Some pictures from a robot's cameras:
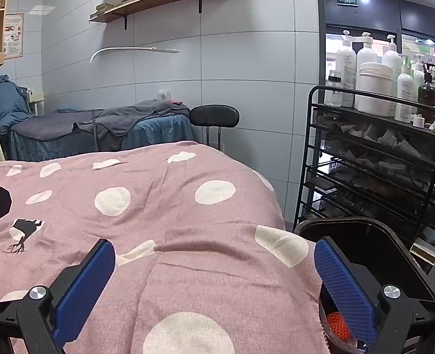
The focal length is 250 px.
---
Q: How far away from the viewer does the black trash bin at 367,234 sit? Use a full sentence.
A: The black trash bin at 367,234 has a depth from the camera of 43 cm.
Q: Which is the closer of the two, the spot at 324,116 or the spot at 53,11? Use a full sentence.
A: Out of the spot at 324,116 and the spot at 53,11, closest to the camera is the spot at 324,116.
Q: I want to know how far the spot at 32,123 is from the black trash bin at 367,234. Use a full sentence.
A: The spot at 32,123 and the black trash bin at 367,234 are 235 cm apart.
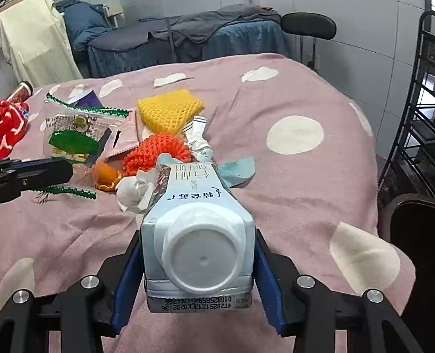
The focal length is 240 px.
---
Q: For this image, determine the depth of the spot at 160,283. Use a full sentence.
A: Seen from the camera, the spot at 160,283 lies at a depth of 9 cm.
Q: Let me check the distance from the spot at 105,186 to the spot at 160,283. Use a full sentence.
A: The distance from the spot at 105,186 to the spot at 160,283 is 22 cm.
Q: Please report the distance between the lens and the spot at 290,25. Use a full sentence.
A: From the viewpoint of this photo, the spot at 290,25 is 106 cm away.
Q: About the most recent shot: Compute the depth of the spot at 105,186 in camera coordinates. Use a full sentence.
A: The camera is separated from the spot at 105,186 by 27 cm.
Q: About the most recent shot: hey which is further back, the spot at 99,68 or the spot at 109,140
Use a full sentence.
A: From the camera's viewpoint, the farther of the spot at 99,68 and the spot at 109,140 is the spot at 99,68.
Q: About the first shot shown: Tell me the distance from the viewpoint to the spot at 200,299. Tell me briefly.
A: The spot at 200,299 sits 20 cm from the camera.
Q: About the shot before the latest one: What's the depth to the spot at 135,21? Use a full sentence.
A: The camera sees the spot at 135,21 at a depth of 154 cm.
